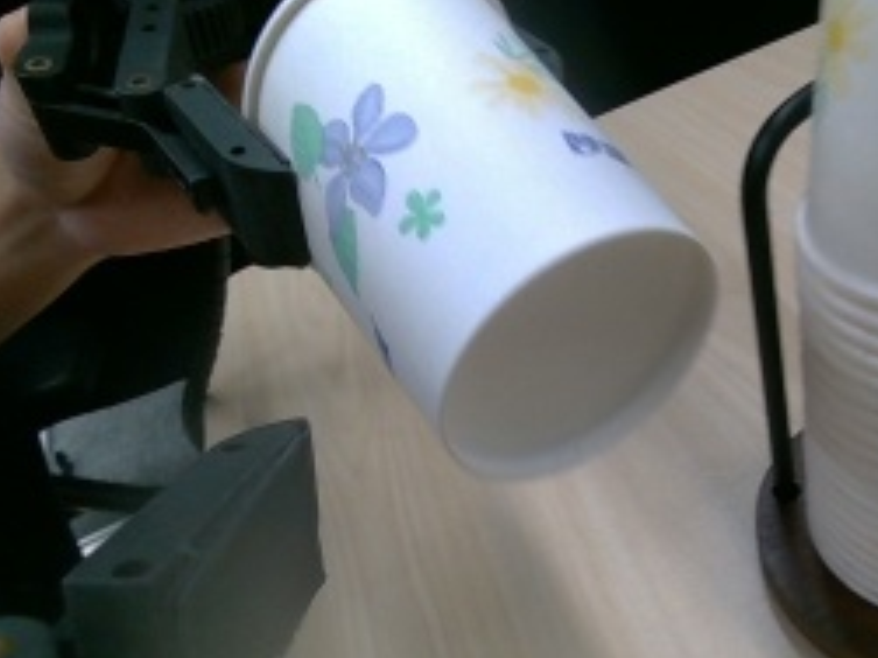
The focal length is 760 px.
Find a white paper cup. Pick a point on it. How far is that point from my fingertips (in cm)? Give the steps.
Where the fingertips would meet: pixel (604, 456), depth ≈ 11.2 cm
White paper cup: pixel (515, 271), depth ≈ 10.6 cm
Ahead = object depth − fingertip depth = 10.6 − 11.2 = -0.6 cm
Right of the fingertips ≈ -1.3 cm
Down from the fingertips ≈ -2.6 cm
Total distance = √(ahead² + right² + down²) = √((-0.6)² + (-1.3)² + (-2.6)²) = 3.0 cm
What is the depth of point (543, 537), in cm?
26.6
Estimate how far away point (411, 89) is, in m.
0.120
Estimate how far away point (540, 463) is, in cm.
13.9
